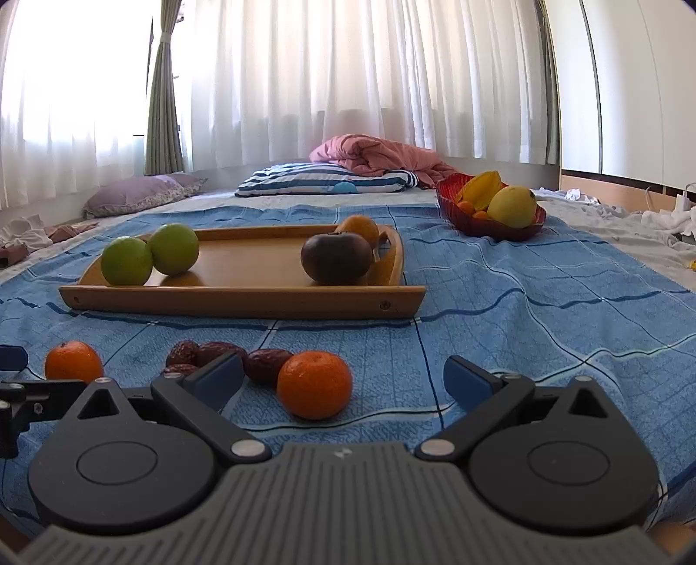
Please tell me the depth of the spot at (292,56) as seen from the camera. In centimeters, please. 149.2 cm
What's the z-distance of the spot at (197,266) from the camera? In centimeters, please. 36.6 cm
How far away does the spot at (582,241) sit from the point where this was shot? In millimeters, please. 434 mm
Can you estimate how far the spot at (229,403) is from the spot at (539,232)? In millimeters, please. 569 mm
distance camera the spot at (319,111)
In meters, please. 1.616 m
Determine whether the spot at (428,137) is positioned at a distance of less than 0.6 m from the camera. no
